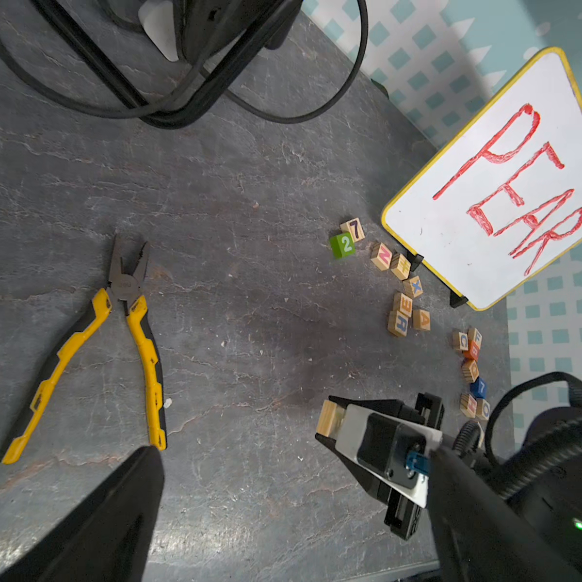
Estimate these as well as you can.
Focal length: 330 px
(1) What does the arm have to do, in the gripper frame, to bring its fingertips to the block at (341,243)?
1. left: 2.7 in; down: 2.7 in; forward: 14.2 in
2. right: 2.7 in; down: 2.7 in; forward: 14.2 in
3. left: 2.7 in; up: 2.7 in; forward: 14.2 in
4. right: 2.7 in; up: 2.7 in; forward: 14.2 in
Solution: 2
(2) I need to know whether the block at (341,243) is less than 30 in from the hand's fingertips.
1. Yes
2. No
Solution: 1
